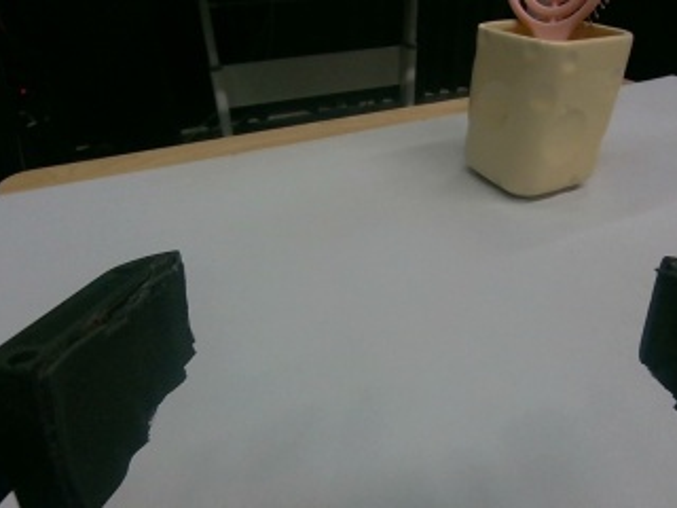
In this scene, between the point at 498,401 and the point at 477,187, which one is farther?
the point at 477,187

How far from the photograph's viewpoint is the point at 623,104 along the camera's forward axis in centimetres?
49.9

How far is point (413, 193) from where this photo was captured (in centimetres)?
34.9

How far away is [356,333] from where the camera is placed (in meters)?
0.233

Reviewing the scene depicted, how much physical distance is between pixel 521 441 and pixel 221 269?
0.617ft

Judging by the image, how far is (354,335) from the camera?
0.231 m

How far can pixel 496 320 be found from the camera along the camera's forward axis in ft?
0.767

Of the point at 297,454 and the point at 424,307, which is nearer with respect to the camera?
the point at 297,454

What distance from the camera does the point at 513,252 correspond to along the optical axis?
281mm

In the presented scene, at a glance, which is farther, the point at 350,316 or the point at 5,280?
the point at 5,280

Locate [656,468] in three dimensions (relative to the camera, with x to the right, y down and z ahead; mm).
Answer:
(122, 82, 165)

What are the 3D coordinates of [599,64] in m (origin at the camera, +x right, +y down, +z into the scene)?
(0.168, -0.122, 0.282)

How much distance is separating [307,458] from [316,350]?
5.6 cm

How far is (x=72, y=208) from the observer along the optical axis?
1.150 ft

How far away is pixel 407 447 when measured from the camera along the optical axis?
180mm

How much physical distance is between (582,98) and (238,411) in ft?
0.920

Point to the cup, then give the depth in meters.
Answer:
(546, 102), 0.287 meters

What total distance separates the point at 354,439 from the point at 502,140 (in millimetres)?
237
